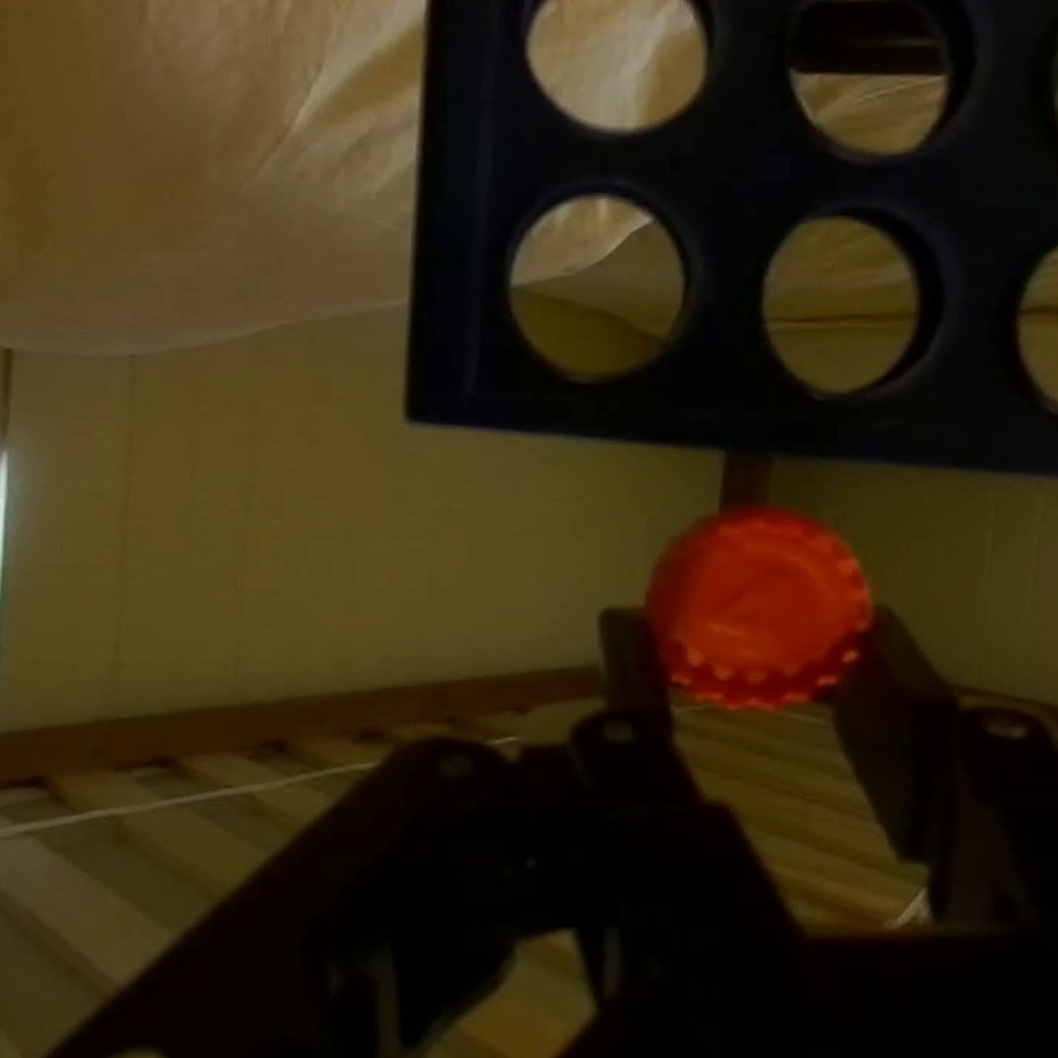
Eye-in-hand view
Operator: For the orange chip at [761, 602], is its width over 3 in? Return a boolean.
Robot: False
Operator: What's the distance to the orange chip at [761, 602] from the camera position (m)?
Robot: 0.160 m
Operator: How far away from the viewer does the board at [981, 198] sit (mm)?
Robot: 146 mm
